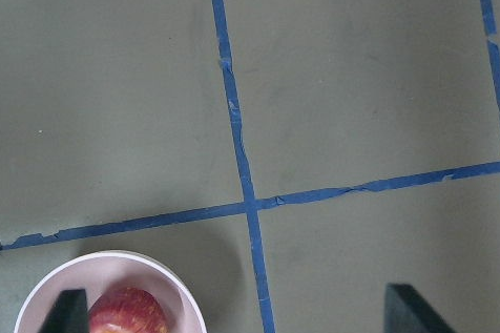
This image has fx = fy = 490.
To center the gripper on the apple at 127,320, go left or right? -> left
What's the horizontal offset of the bowl at 102,271 from the tool tip in this view (centimetres)? -> left: 9.8 cm
Would the gripper still be short of the apple at 127,320 after advancing 50 cm in the direction it points? -> nope
How far past the fingertips, in the pointing direction, is the bowl at 102,271 (centimetres)? -> 26.9 cm
The apple at 127,320: how far above or below the gripper axis, as the wrist camera sees it (centimetres)? -> down: 12.2 cm
